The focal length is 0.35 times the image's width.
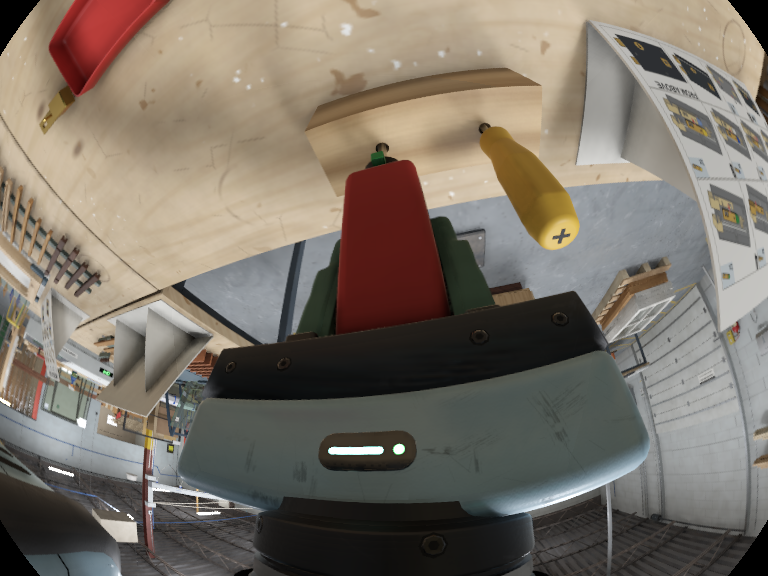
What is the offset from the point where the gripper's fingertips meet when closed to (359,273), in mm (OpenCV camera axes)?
(-15, 20, -47)

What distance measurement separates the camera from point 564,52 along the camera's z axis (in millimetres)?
153

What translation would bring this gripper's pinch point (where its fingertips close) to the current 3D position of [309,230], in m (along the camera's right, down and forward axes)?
(-0.109, -0.053, 0.207)

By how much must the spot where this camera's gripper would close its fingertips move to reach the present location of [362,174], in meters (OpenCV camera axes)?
(-0.018, -0.038, -0.008)

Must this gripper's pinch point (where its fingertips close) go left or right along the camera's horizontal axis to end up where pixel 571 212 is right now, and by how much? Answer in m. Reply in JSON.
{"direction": "right", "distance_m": 0.079}

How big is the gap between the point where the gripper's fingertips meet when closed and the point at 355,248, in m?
0.044

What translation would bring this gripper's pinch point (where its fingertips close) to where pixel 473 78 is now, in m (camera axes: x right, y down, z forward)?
(0.069, -0.149, 0.020)

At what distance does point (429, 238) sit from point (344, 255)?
36 millimetres

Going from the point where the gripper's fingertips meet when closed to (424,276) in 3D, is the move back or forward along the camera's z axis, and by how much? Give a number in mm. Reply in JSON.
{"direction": "back", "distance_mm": 55}

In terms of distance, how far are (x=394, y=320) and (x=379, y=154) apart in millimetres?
111

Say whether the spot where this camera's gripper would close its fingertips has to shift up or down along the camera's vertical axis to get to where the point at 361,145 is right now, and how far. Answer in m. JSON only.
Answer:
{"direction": "up", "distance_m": 0.087}

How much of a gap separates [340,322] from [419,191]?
0.243 feet

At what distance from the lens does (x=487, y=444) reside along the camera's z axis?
0.039m

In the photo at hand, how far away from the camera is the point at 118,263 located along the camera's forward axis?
1.186 feet

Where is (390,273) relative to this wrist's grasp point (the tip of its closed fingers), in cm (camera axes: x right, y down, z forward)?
(-0.4, 2.1, -5.1)

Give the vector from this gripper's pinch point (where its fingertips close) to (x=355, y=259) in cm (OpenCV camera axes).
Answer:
(-1.7, 1.4, -4.2)

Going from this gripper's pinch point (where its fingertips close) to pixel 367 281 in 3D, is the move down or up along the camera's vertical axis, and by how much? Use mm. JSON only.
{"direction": "down", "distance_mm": 24}

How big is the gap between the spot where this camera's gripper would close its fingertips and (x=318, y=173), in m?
0.189

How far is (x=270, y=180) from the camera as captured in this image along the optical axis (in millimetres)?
284

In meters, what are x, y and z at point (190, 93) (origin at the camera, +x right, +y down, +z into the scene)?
(-0.198, -0.199, 0.175)
